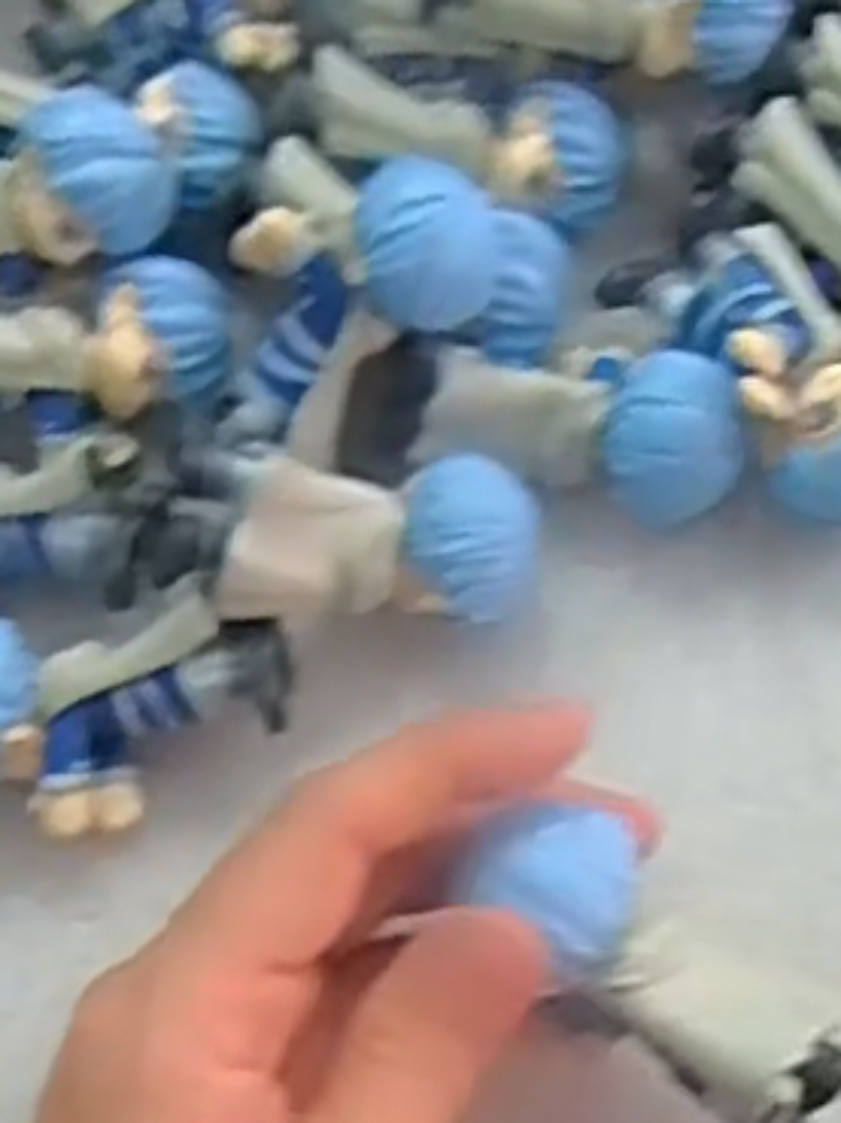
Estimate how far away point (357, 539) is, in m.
0.294
